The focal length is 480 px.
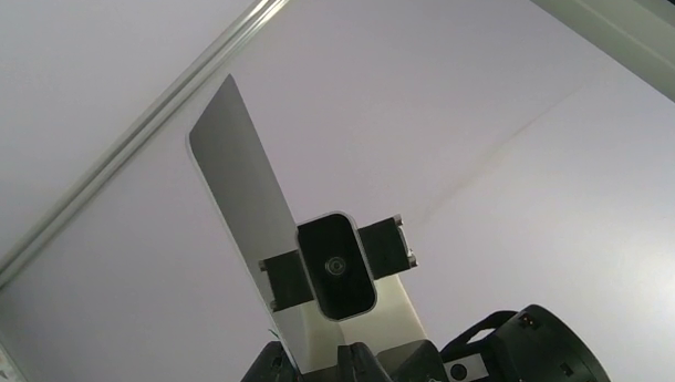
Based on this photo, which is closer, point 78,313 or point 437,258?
point 437,258

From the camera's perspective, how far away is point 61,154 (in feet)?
2.262

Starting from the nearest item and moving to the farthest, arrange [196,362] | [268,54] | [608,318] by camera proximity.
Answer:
[608,318]
[196,362]
[268,54]

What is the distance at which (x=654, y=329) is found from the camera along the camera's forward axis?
2.050 ft

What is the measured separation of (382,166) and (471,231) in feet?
0.517

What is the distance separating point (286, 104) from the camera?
0.754 meters

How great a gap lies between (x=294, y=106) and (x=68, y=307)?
491 millimetres

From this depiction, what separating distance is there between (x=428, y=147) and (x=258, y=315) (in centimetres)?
35.4

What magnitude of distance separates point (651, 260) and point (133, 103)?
2.510ft

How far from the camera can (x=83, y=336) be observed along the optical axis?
738 millimetres

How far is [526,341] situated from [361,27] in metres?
0.616

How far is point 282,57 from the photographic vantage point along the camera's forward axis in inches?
30.22

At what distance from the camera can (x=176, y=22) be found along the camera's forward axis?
2.216 ft

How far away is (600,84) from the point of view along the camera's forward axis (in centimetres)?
69.1

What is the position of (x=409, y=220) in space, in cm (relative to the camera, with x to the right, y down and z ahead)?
(10.3, 4.3, 69.8)

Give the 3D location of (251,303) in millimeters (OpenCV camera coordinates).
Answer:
(-131, 171, 717)

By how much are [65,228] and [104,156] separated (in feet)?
0.464

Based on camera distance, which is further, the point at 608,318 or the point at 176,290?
the point at 176,290

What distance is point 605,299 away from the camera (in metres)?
0.640

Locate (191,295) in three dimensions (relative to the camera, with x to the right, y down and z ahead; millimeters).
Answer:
(-227, 161, 730)

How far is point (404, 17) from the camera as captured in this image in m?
0.751

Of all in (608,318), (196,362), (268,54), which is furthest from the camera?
(268,54)
